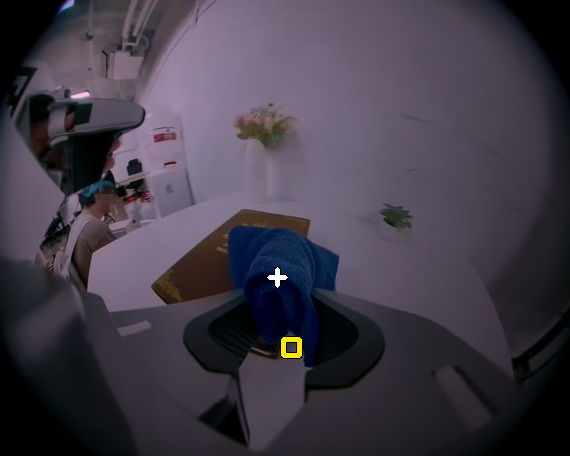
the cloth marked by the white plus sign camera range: 8.1 cm
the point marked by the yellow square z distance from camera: 11.5 cm
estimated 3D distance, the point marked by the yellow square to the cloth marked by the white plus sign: 10.8 cm
